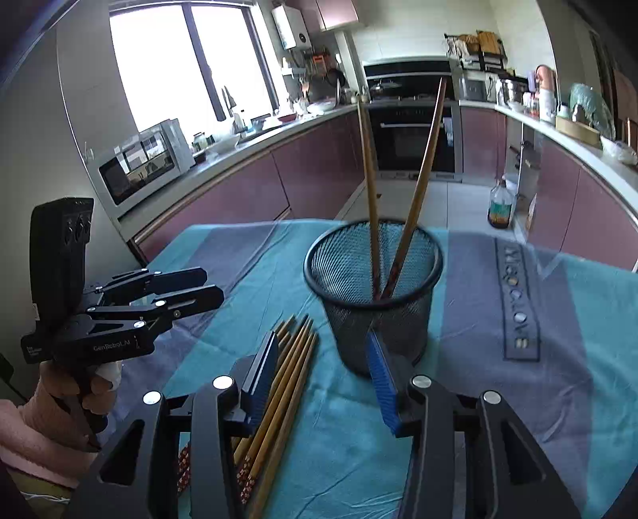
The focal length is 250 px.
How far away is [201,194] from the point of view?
72.2cm

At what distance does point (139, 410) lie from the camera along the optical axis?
5.4cm

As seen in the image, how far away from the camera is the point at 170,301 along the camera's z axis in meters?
0.148

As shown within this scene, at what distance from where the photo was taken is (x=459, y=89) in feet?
4.985

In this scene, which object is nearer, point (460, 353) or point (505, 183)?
point (460, 353)

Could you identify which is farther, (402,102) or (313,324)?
(402,102)

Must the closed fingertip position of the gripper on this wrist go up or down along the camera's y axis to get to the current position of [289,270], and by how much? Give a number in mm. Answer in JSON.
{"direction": "up", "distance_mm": 44}

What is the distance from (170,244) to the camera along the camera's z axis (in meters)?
0.484

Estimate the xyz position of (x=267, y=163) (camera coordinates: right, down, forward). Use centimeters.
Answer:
(-23.6, -49.9, 99.5)

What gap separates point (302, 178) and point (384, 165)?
124.4cm

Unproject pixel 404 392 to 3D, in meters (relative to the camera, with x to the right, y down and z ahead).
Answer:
(0.029, 0.040, 0.074)

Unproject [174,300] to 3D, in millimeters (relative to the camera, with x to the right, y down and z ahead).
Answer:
(-103, 17, 151)

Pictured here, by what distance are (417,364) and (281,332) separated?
13.1cm

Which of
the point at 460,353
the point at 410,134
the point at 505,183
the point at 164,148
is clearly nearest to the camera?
the point at 460,353

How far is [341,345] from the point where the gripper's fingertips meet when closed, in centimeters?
5.5

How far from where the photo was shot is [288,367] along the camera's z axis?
0.671ft

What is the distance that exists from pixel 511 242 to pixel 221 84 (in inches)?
79.77

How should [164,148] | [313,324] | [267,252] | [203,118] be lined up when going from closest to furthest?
[313,324]
[267,252]
[164,148]
[203,118]

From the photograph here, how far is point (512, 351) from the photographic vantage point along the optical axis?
0.155m

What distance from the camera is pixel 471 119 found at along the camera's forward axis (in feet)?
4.684

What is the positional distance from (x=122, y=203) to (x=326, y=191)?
120.1cm

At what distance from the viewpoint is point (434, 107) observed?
4.999ft

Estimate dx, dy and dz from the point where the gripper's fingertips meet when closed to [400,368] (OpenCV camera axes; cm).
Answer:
(3.0, -0.1, -4.3)

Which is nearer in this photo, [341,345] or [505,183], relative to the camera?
[341,345]

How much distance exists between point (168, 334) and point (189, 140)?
4.700 feet

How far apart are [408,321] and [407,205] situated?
6.104 feet

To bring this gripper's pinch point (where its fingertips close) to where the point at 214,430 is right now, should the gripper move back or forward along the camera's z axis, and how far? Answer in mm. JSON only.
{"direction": "back", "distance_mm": 75}
